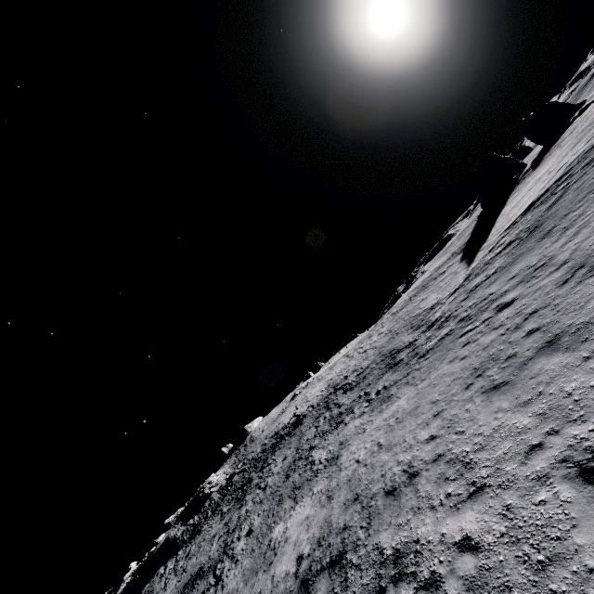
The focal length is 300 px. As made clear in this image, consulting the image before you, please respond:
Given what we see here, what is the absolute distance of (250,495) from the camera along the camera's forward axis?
98.3 ft

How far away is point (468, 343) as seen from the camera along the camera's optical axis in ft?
38.8

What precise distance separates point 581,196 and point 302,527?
18.9m

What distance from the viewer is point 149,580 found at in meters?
38.6

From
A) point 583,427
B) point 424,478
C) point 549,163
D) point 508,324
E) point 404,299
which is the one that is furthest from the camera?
point 404,299

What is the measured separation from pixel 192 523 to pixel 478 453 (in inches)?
1944

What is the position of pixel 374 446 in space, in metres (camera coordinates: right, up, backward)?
(3.29, -6.36, -12.61)

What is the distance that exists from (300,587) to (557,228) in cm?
1625

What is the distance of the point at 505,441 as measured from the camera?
19.8 feet

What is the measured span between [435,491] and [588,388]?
3820mm

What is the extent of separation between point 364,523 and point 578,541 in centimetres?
633

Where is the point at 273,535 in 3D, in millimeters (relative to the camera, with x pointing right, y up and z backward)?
(-1342, -13554, -16844)

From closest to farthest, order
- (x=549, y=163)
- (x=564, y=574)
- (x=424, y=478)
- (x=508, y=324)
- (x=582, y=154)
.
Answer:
(x=564, y=574) < (x=424, y=478) < (x=508, y=324) < (x=582, y=154) < (x=549, y=163)

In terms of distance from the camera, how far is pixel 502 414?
267 inches

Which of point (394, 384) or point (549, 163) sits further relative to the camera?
point (549, 163)

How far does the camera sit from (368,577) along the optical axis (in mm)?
6590

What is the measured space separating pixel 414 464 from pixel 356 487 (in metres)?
3.50

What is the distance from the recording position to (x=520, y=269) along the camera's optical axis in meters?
12.8

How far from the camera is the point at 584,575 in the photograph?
10.7ft

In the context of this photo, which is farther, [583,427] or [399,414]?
[399,414]

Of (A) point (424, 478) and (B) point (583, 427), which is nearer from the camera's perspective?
(B) point (583, 427)

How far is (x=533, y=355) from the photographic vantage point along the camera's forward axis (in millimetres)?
7375

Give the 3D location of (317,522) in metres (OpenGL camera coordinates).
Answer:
(0.86, -9.30, -12.27)
